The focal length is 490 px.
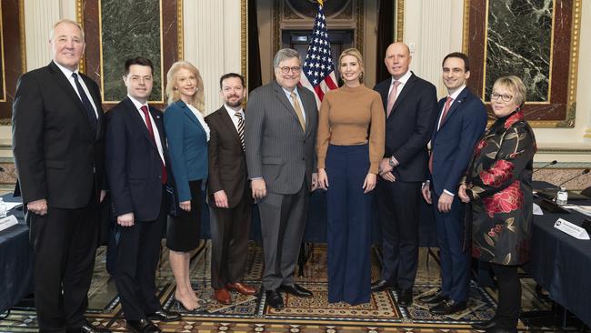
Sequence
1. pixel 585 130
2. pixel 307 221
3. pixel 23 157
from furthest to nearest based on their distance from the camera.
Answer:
pixel 585 130 > pixel 307 221 > pixel 23 157

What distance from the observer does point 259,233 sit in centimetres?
366

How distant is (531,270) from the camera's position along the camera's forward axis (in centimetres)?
272

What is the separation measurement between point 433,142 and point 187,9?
3.90 meters

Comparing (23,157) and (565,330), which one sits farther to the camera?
(565,330)

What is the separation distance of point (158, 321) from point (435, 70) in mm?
4274

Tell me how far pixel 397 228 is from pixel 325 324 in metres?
0.82

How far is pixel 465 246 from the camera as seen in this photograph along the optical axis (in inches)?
109

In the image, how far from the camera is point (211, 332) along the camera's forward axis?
2.81 meters

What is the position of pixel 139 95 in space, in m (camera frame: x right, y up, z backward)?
(-0.82, 0.37, -2.58)

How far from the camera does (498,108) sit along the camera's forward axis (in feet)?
8.33

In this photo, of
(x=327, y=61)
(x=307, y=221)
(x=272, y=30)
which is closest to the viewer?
(x=307, y=221)

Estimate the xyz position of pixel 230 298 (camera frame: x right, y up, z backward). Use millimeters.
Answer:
(-432, -879, -3246)

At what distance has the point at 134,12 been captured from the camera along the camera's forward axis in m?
5.76

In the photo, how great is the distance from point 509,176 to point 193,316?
2.00 m

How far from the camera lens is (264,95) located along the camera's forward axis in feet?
9.84

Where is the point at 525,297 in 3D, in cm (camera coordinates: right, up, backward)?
(159, -90, -337)

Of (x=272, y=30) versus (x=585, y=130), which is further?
(x=272, y=30)

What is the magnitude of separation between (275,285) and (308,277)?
0.63 meters

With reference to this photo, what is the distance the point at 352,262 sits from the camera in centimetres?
312

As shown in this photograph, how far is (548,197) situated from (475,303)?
870 mm

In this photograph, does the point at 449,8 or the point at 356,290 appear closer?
the point at 356,290

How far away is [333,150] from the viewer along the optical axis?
3047 millimetres
